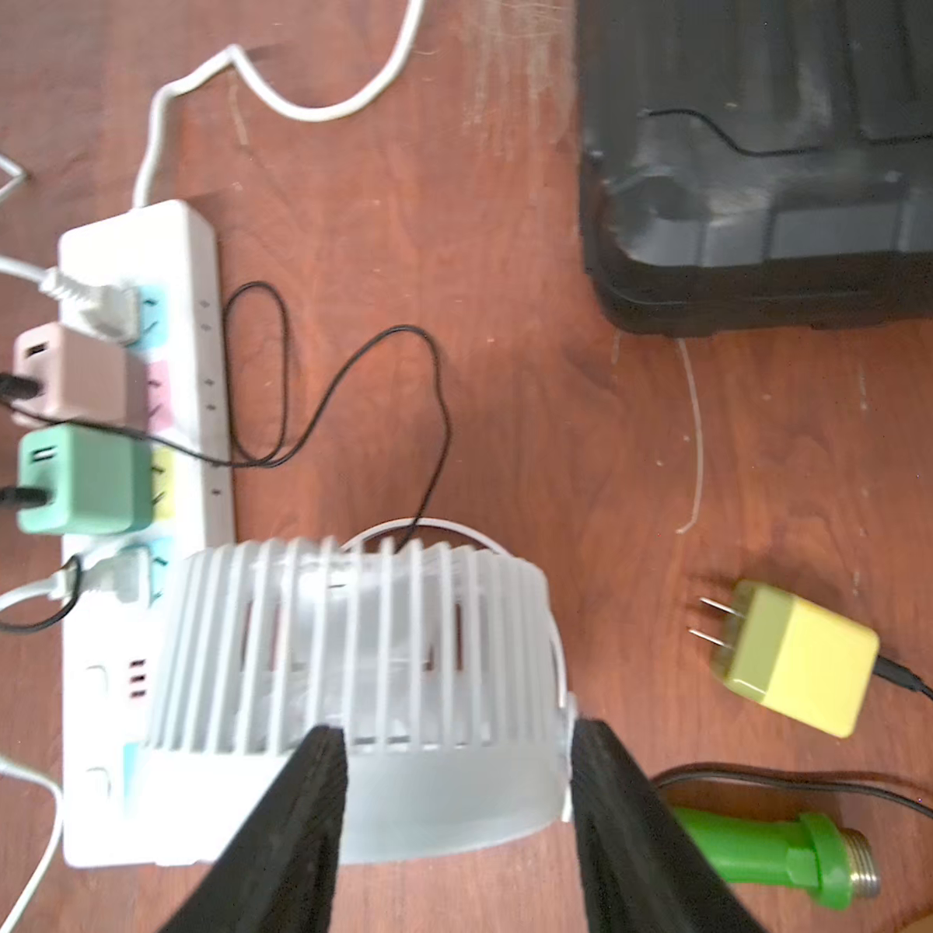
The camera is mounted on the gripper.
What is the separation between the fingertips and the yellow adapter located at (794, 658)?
Around 14.8 centimeters
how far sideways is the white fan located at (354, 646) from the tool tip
Left 3.0 centimeters
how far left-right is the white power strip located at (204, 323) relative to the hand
Left 13.8 centimeters
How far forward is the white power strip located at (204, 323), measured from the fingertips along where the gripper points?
Around 20.7 centimeters
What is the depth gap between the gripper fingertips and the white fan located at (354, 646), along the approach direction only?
Around 3.7 centimeters
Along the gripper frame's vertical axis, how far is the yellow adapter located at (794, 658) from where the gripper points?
Down 5.3 centimeters
